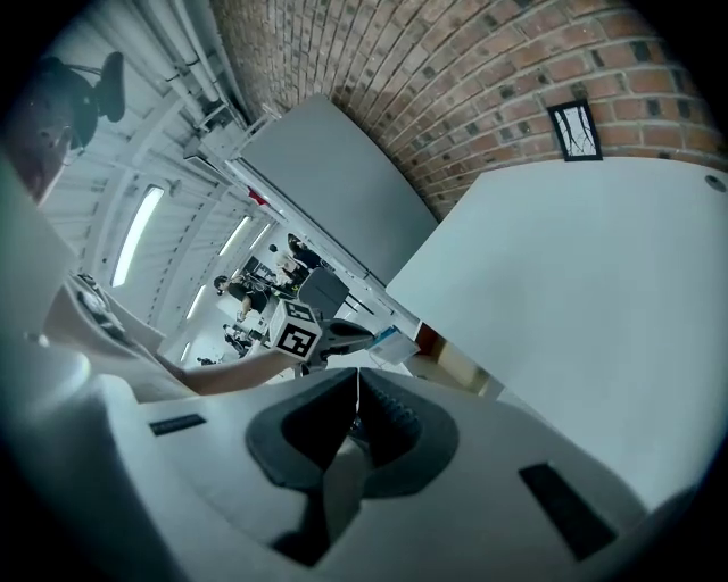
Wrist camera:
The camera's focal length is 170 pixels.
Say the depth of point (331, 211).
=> around 743 mm
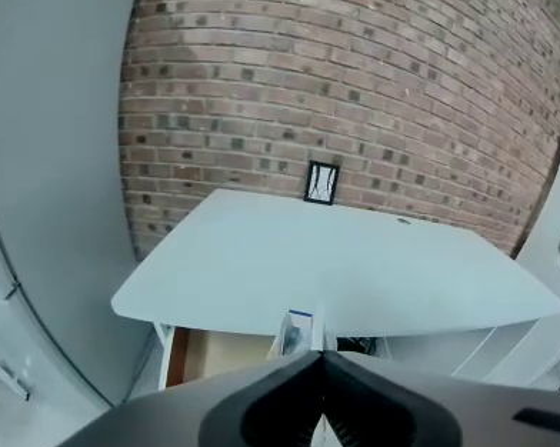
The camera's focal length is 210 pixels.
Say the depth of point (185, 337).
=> around 449 mm
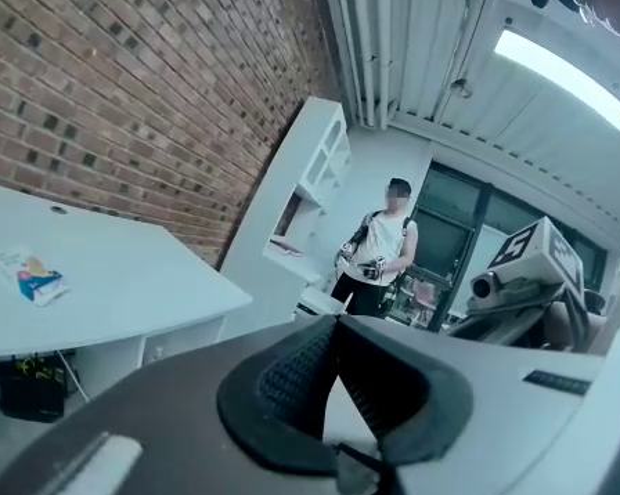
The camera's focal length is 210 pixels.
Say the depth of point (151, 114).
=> around 624 mm
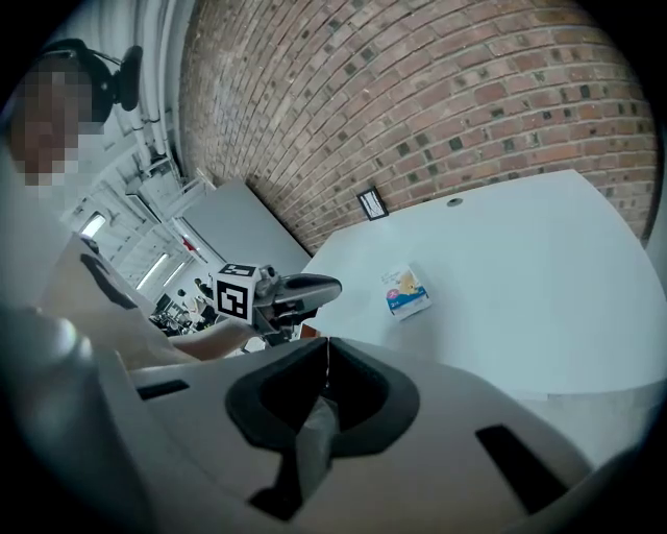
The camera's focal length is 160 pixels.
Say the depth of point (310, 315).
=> around 302 mm
